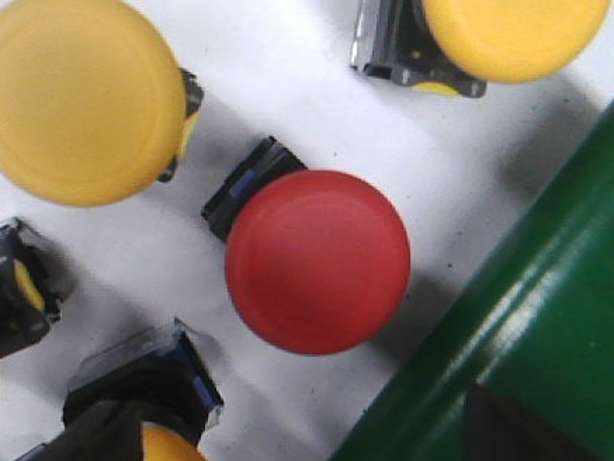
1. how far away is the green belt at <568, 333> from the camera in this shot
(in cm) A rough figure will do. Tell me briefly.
In camera coordinates, the green belt at <568, 333> has a depth of 16 cm.
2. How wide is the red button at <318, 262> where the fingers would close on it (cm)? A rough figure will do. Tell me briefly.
The red button at <318, 262> is approximately 4 cm in width.
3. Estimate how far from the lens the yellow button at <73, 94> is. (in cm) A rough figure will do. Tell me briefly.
Seen from the camera, the yellow button at <73, 94> lies at a depth of 12 cm.
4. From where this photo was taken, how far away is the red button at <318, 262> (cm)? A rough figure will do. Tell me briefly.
Looking through the camera, the red button at <318, 262> is about 14 cm away.
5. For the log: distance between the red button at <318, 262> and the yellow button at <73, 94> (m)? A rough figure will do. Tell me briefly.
Going straight from the red button at <318, 262> to the yellow button at <73, 94> covers 0.05 m.
